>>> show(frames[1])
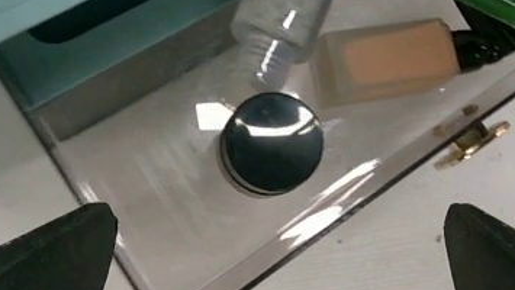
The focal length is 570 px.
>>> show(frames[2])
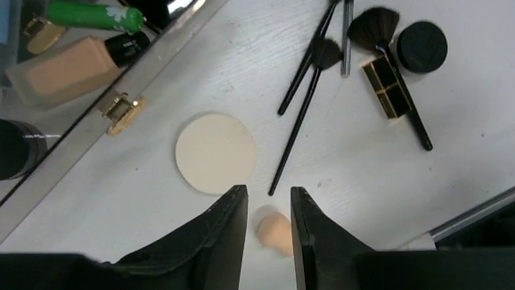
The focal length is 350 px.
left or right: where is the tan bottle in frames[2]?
left
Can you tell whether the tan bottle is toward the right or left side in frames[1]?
right
